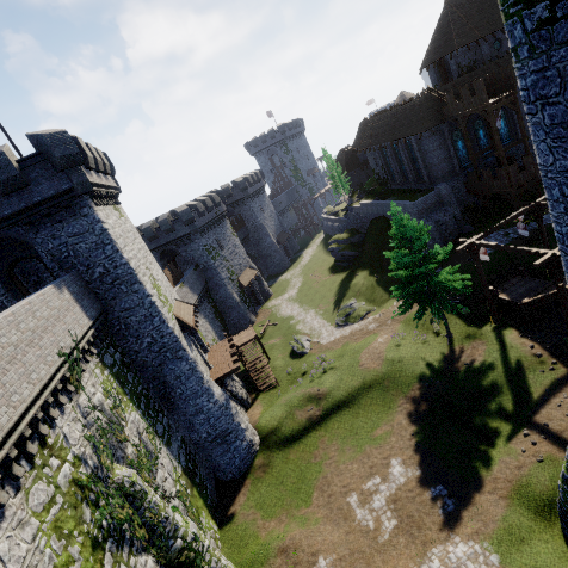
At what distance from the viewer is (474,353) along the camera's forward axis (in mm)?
24658

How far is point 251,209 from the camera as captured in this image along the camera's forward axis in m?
65.9

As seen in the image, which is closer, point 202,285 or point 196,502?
point 196,502

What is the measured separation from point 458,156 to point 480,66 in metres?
11.7

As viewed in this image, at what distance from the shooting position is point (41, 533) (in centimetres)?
1111

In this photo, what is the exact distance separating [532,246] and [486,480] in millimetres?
21949

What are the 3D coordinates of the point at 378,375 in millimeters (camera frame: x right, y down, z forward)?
(7177, 6790, 28072)

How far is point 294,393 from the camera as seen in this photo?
3094 centimetres

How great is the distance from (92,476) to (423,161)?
39.6 metres

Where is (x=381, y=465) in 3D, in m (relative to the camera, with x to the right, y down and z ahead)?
(5.60, 10.32, 21.47)

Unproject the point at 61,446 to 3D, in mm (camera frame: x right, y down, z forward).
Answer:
(-7406, 5473, 13891)

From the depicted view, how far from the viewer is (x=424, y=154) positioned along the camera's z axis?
3999 centimetres

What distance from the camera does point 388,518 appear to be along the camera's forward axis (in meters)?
18.5

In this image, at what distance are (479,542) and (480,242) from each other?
1601 centimetres

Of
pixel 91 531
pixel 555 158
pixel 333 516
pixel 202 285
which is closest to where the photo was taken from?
pixel 555 158

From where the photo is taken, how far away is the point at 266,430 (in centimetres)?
2814

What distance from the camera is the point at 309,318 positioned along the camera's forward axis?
45.0 metres

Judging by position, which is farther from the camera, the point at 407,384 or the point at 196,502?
the point at 407,384

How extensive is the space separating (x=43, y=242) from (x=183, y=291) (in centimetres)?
1975

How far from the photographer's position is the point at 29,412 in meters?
12.7

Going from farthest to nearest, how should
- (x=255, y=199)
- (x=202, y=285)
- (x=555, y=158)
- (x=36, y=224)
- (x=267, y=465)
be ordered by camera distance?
(x=255, y=199)
(x=202, y=285)
(x=267, y=465)
(x=36, y=224)
(x=555, y=158)

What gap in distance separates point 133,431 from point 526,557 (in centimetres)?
1767
